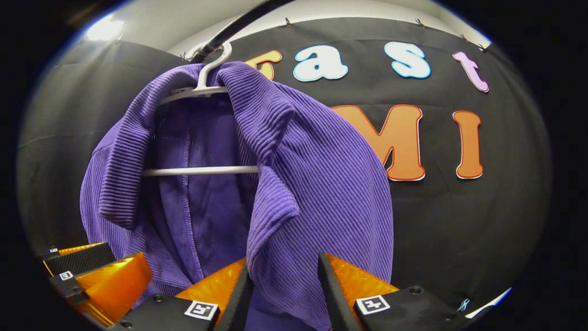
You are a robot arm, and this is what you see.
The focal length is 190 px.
distance camera the surface at (197, 264)
Measure in metres. Round it. -> 0.17 m
Length of the straight line joining the surface at (305, 253) and the surface at (238, 268) (metres)? Round it. -> 0.07 m
Need the closer of the surface at (238, 268) and the surface at (197, 223) to the camera. -> the surface at (238, 268)
How far does the surface at (170, 247) sit from the surface at (197, 223) (metres)? Round it. -> 0.06 m
Depth-wise, which is further back, the surface at (170, 247) or the surface at (157, 287)? -> the surface at (170, 247)
Estimate depth: the surface at (193, 190). Measure in metres. Round it. -> 0.19 m
